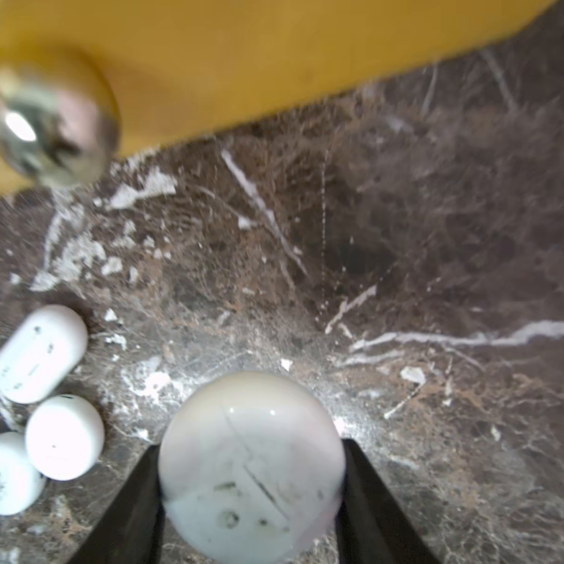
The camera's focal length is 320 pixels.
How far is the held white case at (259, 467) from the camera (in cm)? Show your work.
True size ≈ 4.5 cm
Edges: (159, 467), (344, 467)
Size in the image = 344 - 159 = 185 px
Distance from the camera = focal length · true size / size in the image = 320 · 4.5 / 185 = 7.8 cm
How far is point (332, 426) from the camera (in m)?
0.080
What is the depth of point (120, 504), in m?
0.070
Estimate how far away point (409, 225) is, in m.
0.180
